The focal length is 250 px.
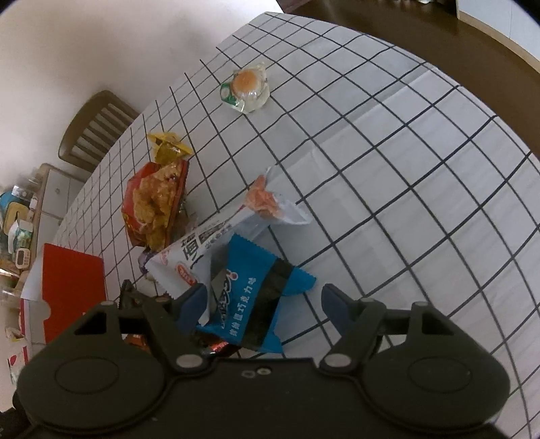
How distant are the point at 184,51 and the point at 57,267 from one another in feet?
3.151

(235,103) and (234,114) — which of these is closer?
(235,103)

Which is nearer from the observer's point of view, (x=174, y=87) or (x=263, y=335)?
(x=263, y=335)

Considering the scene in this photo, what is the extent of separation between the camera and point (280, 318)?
0.183m

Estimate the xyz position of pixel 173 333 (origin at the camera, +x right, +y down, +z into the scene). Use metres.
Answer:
(-0.028, 0.031, 0.068)

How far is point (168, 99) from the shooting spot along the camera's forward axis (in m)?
0.369

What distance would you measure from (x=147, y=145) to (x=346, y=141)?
1.010 feet

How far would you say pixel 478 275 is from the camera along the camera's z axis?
124 millimetres

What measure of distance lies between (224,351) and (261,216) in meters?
0.111

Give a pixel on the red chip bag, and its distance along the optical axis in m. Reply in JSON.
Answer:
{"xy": [155, 202], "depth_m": 0.219}

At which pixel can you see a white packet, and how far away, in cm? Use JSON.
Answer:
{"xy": [216, 243], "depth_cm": 16.6}

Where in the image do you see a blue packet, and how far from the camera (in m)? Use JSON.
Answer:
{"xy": [256, 297], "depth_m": 0.158}

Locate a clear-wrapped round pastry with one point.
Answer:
[246,88]

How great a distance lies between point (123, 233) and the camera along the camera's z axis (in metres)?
0.320

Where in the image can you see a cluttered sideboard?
[17, 230]

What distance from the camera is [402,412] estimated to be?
0.113 ft

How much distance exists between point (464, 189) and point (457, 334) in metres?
0.136

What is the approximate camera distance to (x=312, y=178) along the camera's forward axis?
204 millimetres

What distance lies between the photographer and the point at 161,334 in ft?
0.216

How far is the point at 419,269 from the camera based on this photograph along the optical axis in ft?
0.483

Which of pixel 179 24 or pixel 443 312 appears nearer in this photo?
pixel 443 312

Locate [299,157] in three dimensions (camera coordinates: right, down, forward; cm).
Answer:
(3.0, -6.4, 21.6)
